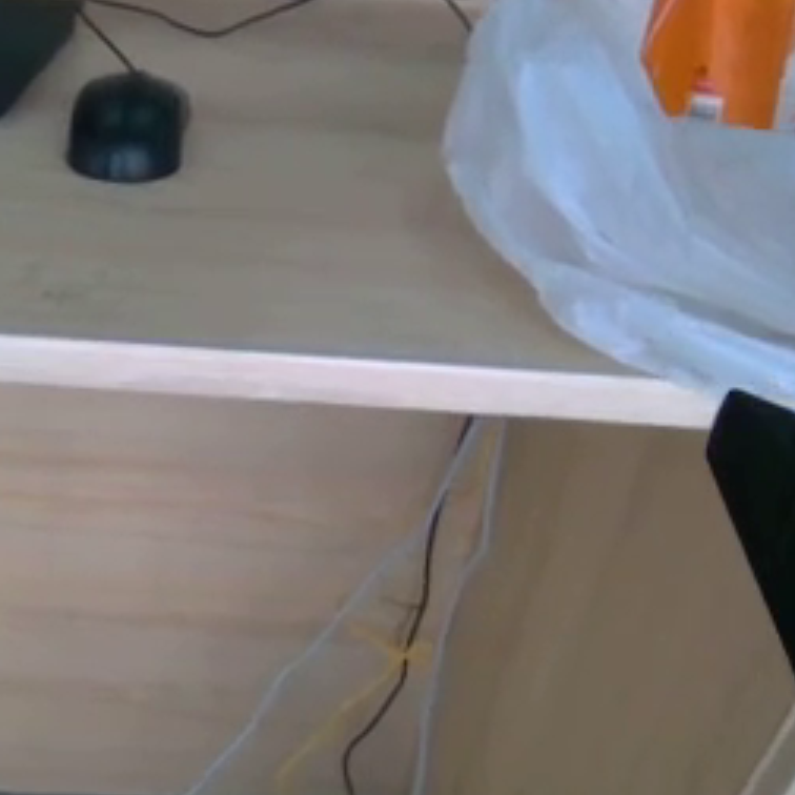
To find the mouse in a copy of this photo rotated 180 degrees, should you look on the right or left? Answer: right
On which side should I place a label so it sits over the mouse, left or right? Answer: left
